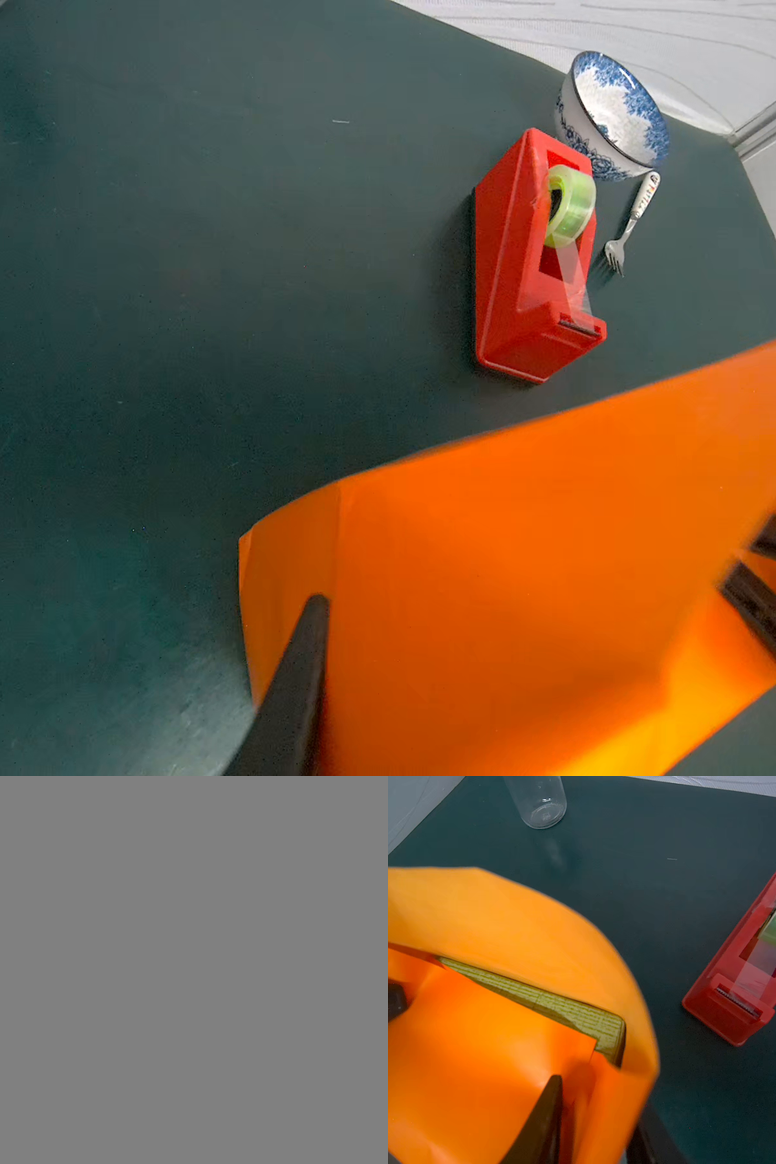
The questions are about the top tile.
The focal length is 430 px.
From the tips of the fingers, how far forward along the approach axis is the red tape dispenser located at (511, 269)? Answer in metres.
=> It's 0.227 metres.
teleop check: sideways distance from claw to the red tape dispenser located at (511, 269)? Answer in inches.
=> Around 4.1 inches to the right.
